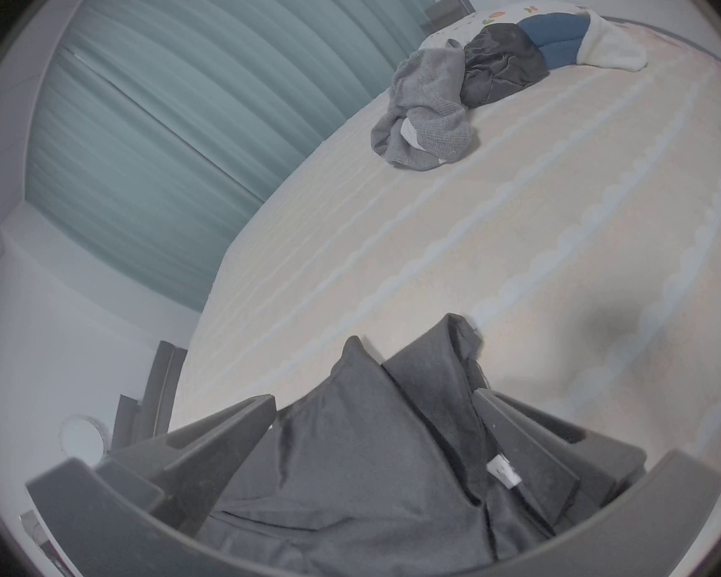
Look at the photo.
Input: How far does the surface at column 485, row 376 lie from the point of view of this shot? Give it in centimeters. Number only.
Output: 11.7
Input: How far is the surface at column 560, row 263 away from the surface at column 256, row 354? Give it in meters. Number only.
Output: 0.389
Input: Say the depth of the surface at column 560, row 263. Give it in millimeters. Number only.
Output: 111
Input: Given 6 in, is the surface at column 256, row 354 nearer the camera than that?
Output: No
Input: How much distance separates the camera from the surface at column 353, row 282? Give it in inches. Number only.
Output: 9.6
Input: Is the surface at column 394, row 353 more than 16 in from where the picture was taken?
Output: No
